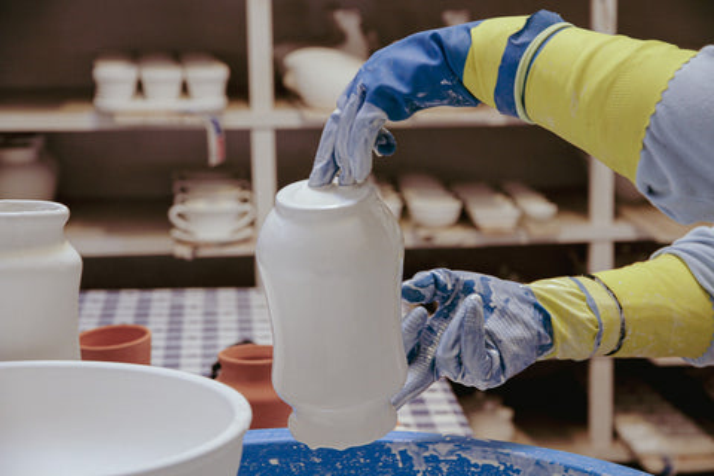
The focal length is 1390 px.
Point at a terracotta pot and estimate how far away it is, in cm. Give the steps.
Position in the image: (255, 383)
Edge pixels: (232, 345), (278, 427)
Apparent span = √((278 - 232)² + (427 - 345)²) = 94 px
Actual span ≈ 10.8 cm
Depth = focal length × actual span / apparent span = 1390 × 10.8 / 94 = 159.7 cm
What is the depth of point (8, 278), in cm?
126.9
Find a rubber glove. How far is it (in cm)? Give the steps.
Position in the image: (420, 88)
Edge pixels: (310, 177), (545, 11)
Apparent span = √((545 - 310)² + (177 - 11)²) = 288 px
Actual span ≈ 28.8 cm
Depth = focal length × actual span / apparent span = 1390 × 28.8 / 288 = 139.0 cm
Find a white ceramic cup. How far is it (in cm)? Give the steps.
Position in the image: (213, 219)
Edge pixels: (168, 216), (252, 220)
Apparent span = √((252 - 168)² + (220 - 216)²) = 84 px
Actual span ≈ 16.3 cm
Depth = focal length × actual span / apparent span = 1390 × 16.3 / 84 = 269.7 cm
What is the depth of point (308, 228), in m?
1.217
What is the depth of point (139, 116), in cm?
268.1
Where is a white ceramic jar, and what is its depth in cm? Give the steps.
Position in the image: (333, 310)
Edge pixels: (325, 188), (345, 446)
Apparent span = √((345 - 325)² + (446 - 188)²) = 259 px
Actual span ≈ 22.9 cm
Depth = focal length × actual span / apparent span = 1390 × 22.9 / 259 = 122.9 cm
